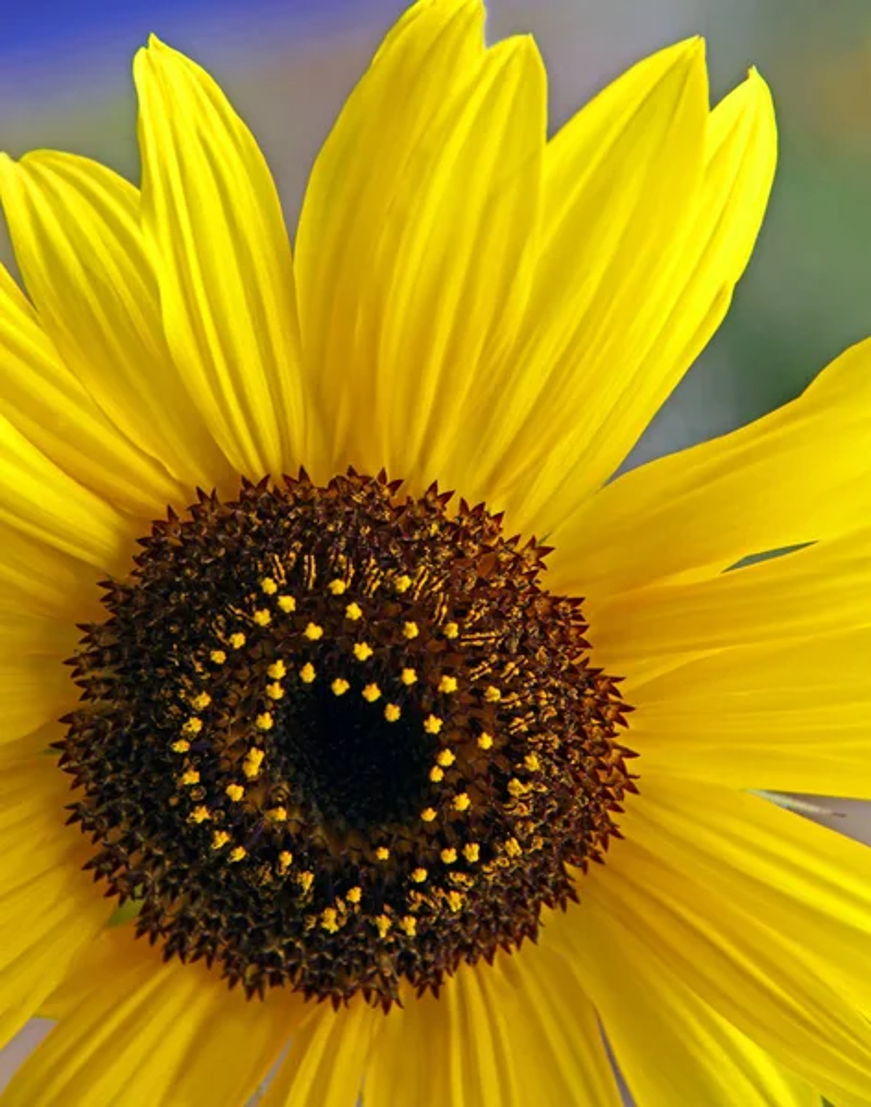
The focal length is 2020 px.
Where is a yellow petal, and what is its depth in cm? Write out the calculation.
Position in the image: (609, 286)
Edge pixels: (536, 530), (683, 43)
Size in the image = √((683 − 536)² + (530 − 43)²) = 509 px
Actual size ≈ 4.5 cm
Distance from the camera = focal length × actual size / size in the image = 2020 × 4.5 / 509 = 17.9 cm
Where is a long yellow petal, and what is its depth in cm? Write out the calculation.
Position in the image: (220, 264)
Edge pixels: (161, 43), (272, 471)
Size in the image = √((272 − 161)² + (471 − 43)²) = 442 px
Actual size ≈ 3.9 cm
Distance from the camera = focal length × actual size / size in the image = 2020 × 3.9 / 442 = 17.8 cm
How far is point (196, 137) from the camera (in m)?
0.176
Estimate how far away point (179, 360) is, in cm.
18.1
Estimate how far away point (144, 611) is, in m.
0.192
